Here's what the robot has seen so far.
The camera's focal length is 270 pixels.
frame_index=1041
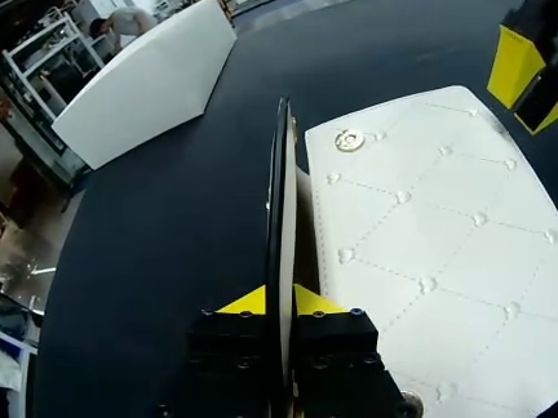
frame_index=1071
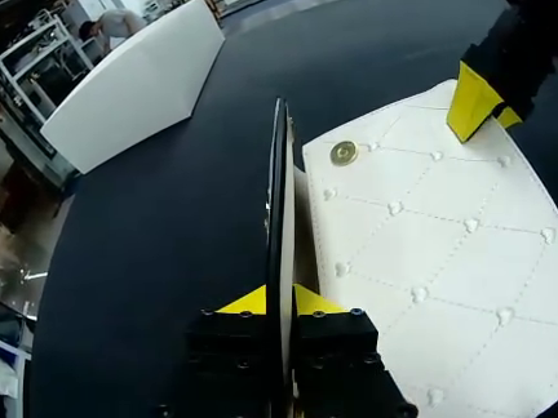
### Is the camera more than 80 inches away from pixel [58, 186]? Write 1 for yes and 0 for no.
1

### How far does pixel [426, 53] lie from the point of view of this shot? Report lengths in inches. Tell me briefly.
11.1 inches from the camera.

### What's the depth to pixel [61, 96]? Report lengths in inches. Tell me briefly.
Its depth is about 93.7 inches.

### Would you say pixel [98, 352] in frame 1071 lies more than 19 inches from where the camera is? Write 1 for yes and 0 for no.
0

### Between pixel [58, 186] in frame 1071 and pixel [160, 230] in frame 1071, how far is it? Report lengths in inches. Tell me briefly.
approx 140.6 inches

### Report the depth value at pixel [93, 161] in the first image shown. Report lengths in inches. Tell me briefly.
The camera is 19.0 inches from pixel [93, 161] in the first image shown.

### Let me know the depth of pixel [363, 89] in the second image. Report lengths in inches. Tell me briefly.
Estimated at 11.1 inches.

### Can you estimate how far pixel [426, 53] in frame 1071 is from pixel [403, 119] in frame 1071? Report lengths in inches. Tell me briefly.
About 8.7 inches.

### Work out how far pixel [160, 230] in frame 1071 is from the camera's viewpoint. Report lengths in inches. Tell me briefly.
Somewhere near 10.9 inches.

